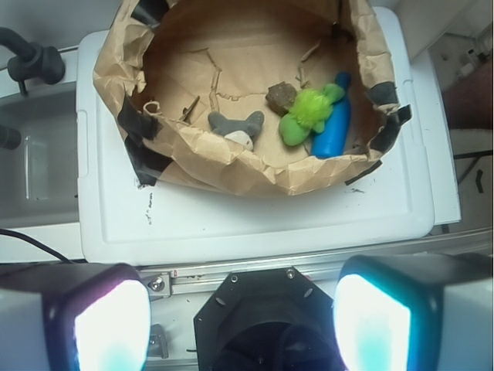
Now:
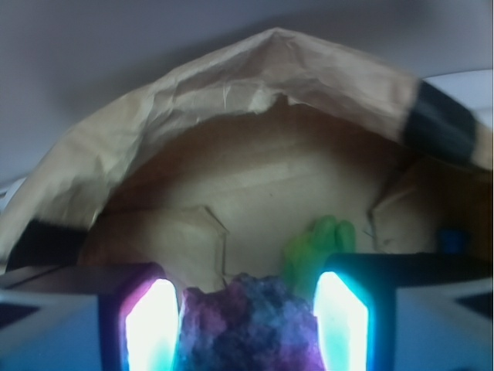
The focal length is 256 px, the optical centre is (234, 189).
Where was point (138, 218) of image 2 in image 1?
[170, 57]
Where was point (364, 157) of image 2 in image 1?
[299, 39]
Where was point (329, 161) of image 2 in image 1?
[280, 39]
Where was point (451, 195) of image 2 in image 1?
[343, 59]
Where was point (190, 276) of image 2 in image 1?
[196, 91]
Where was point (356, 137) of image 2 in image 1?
[295, 29]
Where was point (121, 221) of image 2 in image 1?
[159, 58]
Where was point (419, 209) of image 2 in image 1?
[327, 67]
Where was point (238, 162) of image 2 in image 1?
[232, 32]
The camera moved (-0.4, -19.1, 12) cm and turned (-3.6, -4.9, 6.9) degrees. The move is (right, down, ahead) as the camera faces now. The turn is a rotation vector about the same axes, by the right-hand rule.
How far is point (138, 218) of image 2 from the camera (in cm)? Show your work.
In image 1: (170, 57)
Lens distortion: small
Without the rotation = (170, 57) rotated by (3.6, 4.9, -6.9) degrees = (175, 47)
Parallax in y = 47 - 218 = -171 px
Pixels from centre = 47 - 189 = -142 px
Depth = (focal length × move down - pixels from centre × move ahead) / parallax = (256 × (-19.1) - (-142) × 12) / (-171) = (-4889.6 - (-1704)) / (-171) = -3185.6 / (-171) = 18.6 cm
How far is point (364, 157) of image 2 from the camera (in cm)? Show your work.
In image 1: (299, 39)
Lens distortion: small
Without the rotation = (299, 39) rotated by (3.6, 4.9, -6.9) degrees = (305, 4)
Parallax in y = 4 - 157 = -153 px
Pixels from centre = 4 - 189 = -185 px
Depth = (focal length × move down - pixels from centre × move ahead) / parallax = (256 × (-19.1) - (-185) × 12) / (-153) = (-4889.6 - (-2220)) / (-153) = -2669.6 / (-153) = 17.4 cm
